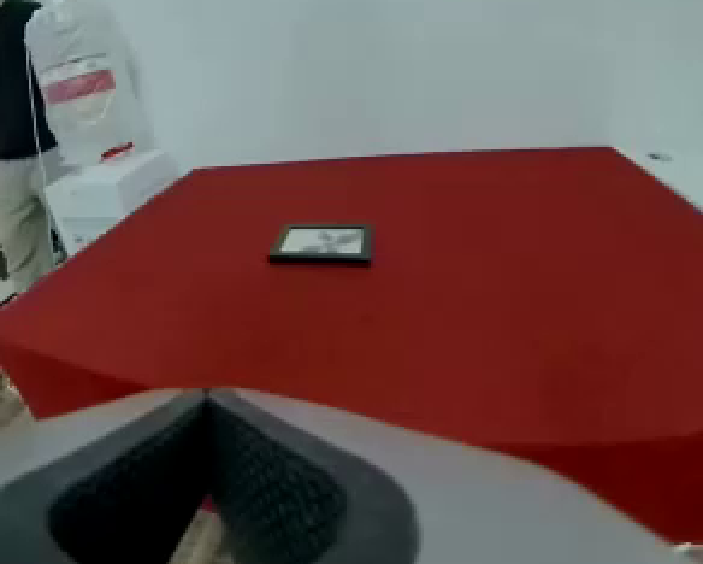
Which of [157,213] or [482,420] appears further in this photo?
[157,213]

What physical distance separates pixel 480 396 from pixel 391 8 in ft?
2.732

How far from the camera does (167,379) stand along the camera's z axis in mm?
357

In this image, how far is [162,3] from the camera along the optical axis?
738 mm

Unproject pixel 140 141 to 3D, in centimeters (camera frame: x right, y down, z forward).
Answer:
(-60.1, -41.5, 89.2)

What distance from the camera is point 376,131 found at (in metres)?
0.931

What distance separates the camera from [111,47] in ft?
2.233

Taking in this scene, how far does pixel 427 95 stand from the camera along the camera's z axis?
0.872m

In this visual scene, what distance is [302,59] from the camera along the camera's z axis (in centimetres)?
83.3

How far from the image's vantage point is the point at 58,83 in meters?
0.607

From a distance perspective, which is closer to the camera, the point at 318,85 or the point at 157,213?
the point at 157,213

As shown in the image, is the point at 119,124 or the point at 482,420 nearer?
the point at 482,420

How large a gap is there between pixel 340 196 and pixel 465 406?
0.512 meters

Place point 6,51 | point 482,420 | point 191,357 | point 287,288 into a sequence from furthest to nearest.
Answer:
1. point 6,51
2. point 287,288
3. point 191,357
4. point 482,420

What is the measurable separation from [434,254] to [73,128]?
884 millimetres

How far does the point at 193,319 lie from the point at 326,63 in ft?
2.412

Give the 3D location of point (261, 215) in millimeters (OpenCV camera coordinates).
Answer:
(-172, -129, 701)

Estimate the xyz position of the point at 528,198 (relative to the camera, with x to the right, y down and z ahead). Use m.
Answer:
(0.332, -0.139, 0.691)

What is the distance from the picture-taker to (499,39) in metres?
0.783

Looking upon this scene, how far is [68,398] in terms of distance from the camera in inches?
16.00

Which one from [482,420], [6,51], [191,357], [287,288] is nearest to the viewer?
[482,420]

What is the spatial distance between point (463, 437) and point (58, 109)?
1.037 m

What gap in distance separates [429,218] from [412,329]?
0.912 feet
